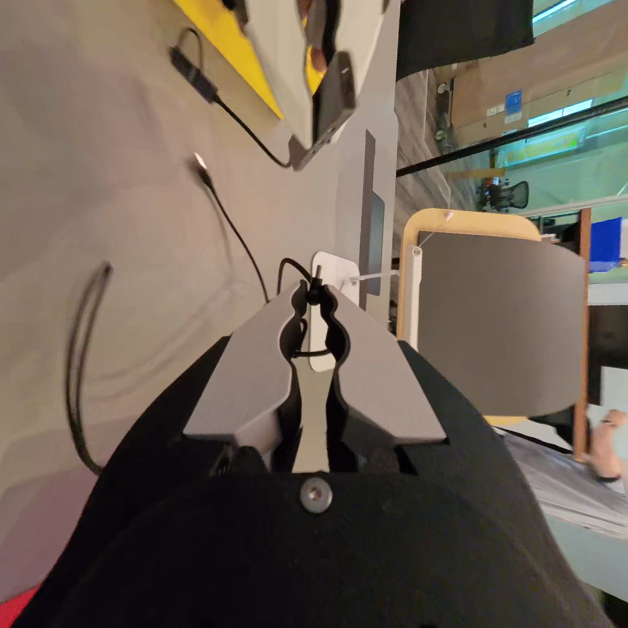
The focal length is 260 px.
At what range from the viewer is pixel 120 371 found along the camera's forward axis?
0.850ft

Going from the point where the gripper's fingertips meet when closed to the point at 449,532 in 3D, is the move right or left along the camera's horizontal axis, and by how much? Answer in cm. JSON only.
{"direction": "right", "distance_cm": 2.3}

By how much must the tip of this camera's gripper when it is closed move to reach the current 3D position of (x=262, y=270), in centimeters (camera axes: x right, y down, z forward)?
(-7.8, -5.1, 24.2)

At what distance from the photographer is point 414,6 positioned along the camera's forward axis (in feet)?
3.323

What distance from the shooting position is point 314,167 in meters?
0.481

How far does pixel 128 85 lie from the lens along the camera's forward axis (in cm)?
25.7

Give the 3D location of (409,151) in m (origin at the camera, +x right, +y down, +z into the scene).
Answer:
(0.977, -1.664, 2.701)

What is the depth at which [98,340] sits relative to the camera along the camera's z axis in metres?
0.245

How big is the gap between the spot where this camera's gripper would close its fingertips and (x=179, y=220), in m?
0.231

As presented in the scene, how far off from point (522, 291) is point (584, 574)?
7726 millimetres

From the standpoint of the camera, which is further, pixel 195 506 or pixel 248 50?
pixel 248 50

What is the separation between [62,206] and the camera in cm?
22.4

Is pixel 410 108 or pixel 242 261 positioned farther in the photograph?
pixel 410 108

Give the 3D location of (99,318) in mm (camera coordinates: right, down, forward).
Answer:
(-200, 4, 245)

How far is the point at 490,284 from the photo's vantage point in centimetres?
42.2

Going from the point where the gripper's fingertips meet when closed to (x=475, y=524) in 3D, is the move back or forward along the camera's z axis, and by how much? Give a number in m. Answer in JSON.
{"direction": "back", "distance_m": 0.106}

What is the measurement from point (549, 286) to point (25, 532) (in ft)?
2.356

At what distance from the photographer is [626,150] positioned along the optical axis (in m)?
3.535

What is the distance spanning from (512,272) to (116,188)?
54.4 centimetres

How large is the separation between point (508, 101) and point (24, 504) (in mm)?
4197

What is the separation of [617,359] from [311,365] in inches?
67.62

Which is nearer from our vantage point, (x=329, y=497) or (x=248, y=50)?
(x=329, y=497)

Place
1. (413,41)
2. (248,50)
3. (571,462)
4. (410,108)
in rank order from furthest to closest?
(410,108) > (571,462) > (413,41) > (248,50)

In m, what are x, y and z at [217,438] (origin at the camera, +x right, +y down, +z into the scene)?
(-0.023, 0.030, 0.063)

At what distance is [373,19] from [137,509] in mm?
200

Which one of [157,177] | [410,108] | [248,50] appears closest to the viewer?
[157,177]

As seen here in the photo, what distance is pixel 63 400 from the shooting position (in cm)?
22.7
